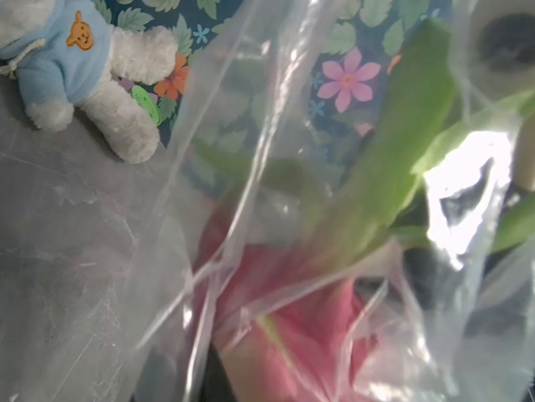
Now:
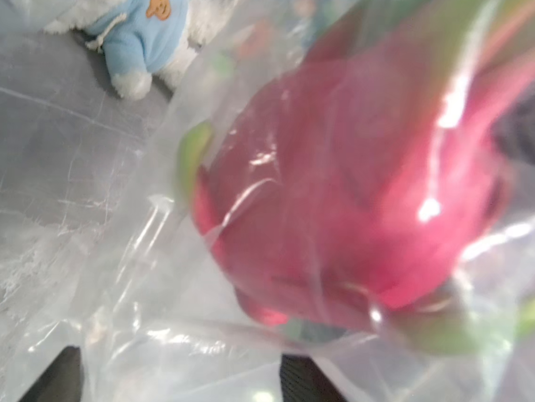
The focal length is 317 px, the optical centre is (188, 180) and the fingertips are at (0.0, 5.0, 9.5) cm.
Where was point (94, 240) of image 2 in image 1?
[8, 295]
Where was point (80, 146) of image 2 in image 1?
out of view
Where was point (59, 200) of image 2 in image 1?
out of view
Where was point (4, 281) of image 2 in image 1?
out of view
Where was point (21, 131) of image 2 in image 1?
out of view
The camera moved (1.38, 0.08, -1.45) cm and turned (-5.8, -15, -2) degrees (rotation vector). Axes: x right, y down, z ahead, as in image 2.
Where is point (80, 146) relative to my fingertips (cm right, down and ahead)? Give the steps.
Same point in image 1: out of view, so can't triangulate
Depth ≈ 32.0 cm
Right of the camera ≈ -10.9 cm
Down from the camera ≈ -3.2 cm
From the fingertips = (right, down, depth) - fingertips = (-10.9, -3.2, 32.0) - (0.0, 5.0, 9.5) = (-10.9, -8.2, 22.5) cm
Between the fingers? no
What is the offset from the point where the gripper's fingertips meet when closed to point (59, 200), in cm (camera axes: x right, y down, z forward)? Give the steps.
Same point in image 1: out of view, so can't triangulate
Depth ≈ 28.3 cm
Right of the camera ≈ -11.5 cm
Down from the camera ≈ 1.6 cm
From the fingertips = (right, down, depth) - fingertips = (-11.5, 1.6, 28.3) - (0.0, 5.0, 9.5) = (-11.5, -3.4, 18.8) cm
Between the fingers? no
